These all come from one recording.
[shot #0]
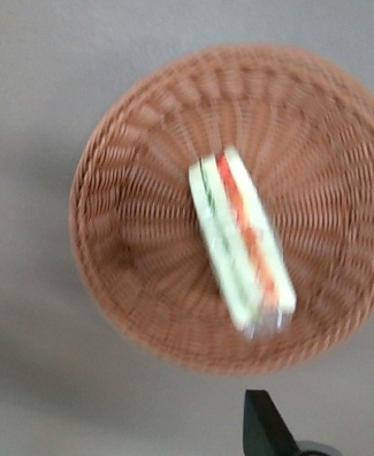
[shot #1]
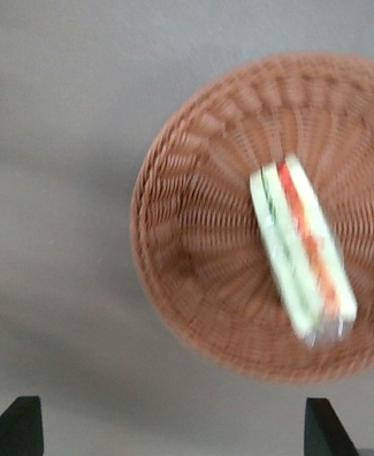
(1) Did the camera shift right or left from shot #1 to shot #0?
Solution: right
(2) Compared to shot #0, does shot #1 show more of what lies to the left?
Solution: yes
